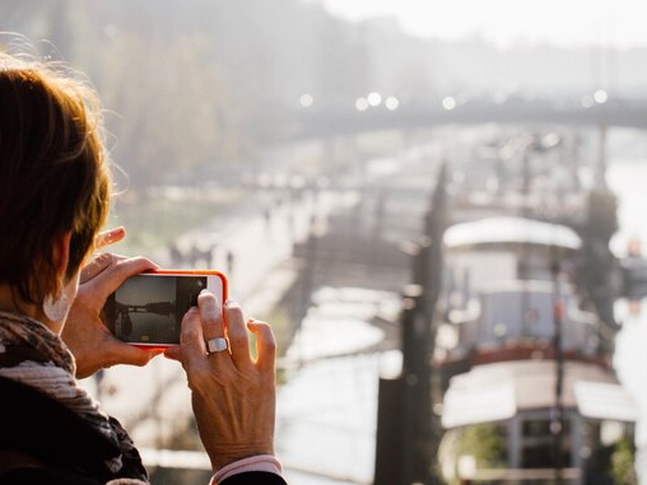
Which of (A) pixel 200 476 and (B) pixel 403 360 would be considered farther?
(A) pixel 200 476

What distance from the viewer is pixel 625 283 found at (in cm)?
3456

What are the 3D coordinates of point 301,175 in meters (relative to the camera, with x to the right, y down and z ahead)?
(-1.25, -3.79, 70.79)

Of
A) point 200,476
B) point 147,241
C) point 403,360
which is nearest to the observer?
point 403,360

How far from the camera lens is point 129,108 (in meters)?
33.5

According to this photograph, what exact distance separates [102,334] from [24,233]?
414 millimetres

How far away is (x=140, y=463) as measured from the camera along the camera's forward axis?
145 cm

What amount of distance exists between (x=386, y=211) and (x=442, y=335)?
87.4 feet

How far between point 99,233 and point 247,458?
1.07ft

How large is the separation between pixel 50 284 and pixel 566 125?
57468 millimetres

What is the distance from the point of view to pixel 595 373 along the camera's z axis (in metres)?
14.7

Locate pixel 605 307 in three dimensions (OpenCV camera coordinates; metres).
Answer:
(6.51, 1.50, 29.22)

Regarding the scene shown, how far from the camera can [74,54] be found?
33.8 metres

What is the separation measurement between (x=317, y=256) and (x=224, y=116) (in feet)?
31.4

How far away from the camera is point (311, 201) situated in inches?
1983

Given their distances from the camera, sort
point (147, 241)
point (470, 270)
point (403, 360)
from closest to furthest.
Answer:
1. point (403, 360)
2. point (470, 270)
3. point (147, 241)

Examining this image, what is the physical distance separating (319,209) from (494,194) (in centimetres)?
672

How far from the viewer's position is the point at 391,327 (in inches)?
1039

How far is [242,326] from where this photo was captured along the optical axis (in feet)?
5.10

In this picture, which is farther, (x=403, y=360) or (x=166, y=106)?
(x=166, y=106)

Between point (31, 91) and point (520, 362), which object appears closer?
point (31, 91)

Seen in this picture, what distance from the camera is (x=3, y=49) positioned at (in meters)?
1.69

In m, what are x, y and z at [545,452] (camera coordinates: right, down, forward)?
(2.16, 2.04, 12.28)
